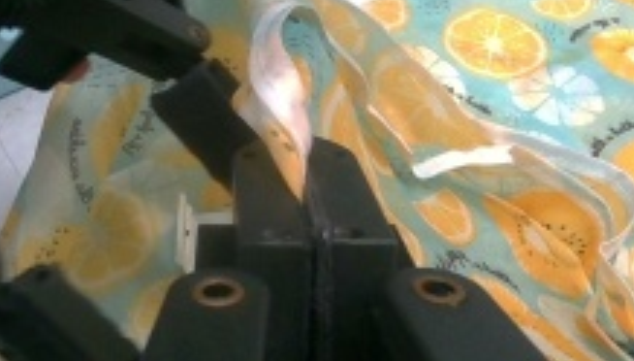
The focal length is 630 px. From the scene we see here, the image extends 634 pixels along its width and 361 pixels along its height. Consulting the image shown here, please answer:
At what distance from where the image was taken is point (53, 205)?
20.8 centimetres

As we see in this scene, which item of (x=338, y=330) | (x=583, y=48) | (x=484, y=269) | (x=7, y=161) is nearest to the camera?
(x=338, y=330)

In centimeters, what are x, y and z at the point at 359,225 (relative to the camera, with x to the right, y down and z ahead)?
(0.5, 0.6, 8.5)

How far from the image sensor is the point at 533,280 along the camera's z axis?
0.807ft

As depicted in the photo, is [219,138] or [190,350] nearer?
[190,350]

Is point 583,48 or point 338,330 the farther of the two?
point 583,48

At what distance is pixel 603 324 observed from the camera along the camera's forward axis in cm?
23.8

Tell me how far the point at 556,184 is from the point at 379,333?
0.195 m

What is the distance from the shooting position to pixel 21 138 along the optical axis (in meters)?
0.286

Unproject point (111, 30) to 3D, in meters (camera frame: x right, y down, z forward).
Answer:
(-0.050, -0.036, 0.147)

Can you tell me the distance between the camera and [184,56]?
0.157 metres

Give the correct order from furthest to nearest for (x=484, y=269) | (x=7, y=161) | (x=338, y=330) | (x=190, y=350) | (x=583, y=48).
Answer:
(x=583, y=48), (x=7, y=161), (x=484, y=269), (x=338, y=330), (x=190, y=350)

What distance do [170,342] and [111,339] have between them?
0.114 feet

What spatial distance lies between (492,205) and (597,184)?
1.51 inches

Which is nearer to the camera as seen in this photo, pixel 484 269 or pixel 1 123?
pixel 484 269

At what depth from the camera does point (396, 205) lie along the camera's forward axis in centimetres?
25.8

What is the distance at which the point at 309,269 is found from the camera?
0.081 metres

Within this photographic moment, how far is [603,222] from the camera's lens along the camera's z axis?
25.3 cm

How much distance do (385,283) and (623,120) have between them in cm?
26.6

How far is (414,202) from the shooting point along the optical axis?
0.259 meters

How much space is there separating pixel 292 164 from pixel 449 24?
10.48 inches

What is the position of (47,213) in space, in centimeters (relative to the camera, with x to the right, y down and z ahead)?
(-9.3, 1.2, 20.8)
